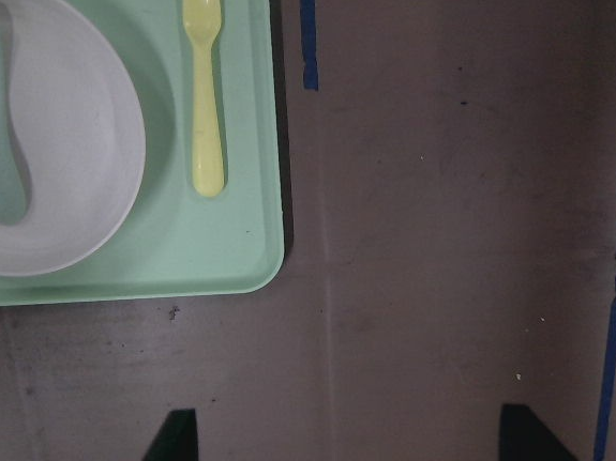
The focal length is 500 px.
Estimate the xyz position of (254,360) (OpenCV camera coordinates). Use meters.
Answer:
(-0.043, 0.105, 0.397)

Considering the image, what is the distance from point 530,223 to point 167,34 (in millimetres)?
297

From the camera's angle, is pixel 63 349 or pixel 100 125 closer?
pixel 100 125

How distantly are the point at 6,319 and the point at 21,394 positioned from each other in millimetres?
65

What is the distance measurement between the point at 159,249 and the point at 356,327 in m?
0.164

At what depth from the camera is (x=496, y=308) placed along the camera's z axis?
0.393 metres

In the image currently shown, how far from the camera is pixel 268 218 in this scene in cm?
37.0

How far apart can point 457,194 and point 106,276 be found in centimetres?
27.1

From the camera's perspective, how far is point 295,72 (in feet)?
1.146

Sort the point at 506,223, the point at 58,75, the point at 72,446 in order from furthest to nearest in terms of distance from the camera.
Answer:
the point at 72,446 > the point at 506,223 > the point at 58,75

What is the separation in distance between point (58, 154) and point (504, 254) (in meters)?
0.337

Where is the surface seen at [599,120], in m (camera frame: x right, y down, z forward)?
(0.212, -0.080, 0.362)

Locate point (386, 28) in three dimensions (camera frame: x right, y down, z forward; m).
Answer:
(0.054, -0.139, 0.344)

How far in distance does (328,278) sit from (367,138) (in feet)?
0.360

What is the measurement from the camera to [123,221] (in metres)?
0.367

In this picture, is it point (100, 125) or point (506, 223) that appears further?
point (506, 223)

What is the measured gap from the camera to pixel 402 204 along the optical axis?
0.372m

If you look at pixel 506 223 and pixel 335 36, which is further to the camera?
pixel 506 223

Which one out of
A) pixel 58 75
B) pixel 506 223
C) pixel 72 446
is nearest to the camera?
pixel 58 75

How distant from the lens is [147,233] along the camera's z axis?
370 millimetres

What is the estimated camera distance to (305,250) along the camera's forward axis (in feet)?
1.238

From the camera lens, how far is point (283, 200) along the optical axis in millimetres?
368

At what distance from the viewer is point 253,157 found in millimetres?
360
